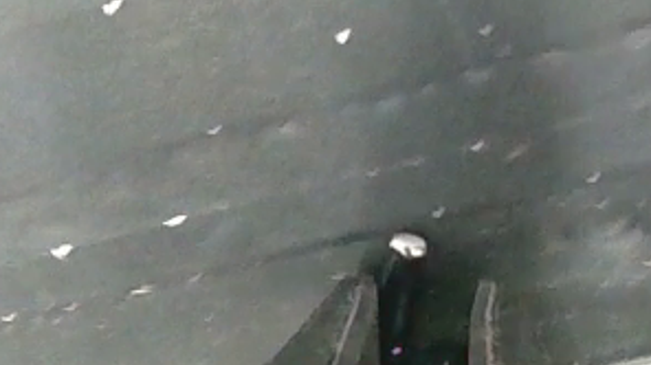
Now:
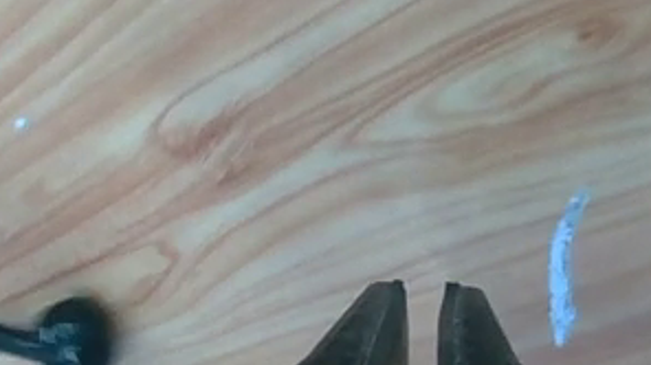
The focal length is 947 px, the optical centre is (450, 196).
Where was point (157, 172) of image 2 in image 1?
out of view
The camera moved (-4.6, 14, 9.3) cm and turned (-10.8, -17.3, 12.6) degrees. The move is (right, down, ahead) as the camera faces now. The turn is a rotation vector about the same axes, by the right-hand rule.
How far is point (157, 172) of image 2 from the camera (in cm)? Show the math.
Same point in image 1: out of view, so can't triangulate
Estimated depth ≈ 16.9 cm
